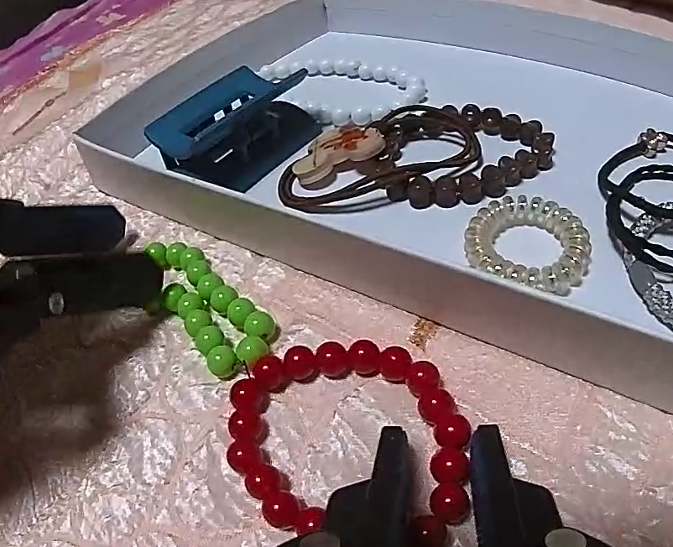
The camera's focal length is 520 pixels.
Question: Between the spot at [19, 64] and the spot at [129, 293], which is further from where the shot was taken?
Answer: The spot at [19, 64]

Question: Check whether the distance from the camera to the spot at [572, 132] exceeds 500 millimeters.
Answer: No

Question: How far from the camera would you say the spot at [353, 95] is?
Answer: 263 millimeters

